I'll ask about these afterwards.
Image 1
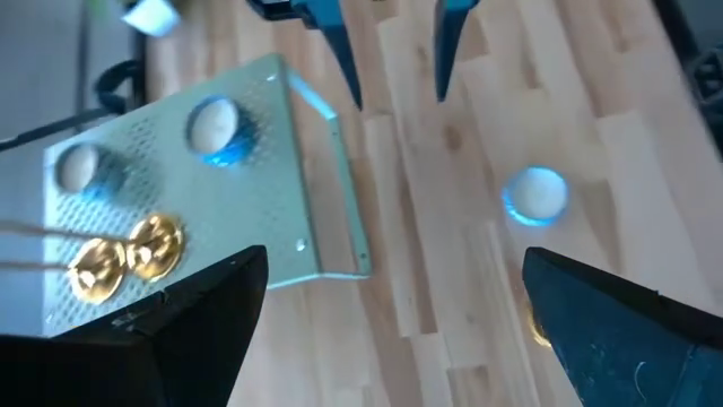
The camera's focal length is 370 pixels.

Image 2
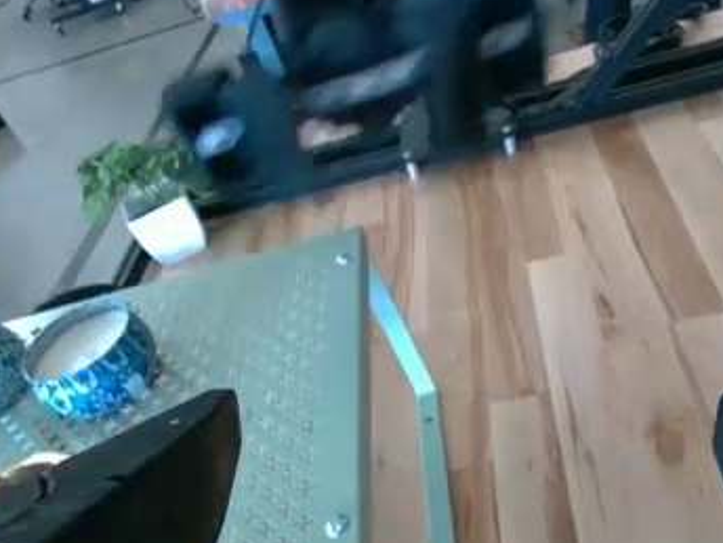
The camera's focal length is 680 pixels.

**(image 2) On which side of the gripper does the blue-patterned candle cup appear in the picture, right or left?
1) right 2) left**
2

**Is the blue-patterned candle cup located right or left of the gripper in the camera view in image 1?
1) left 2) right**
1

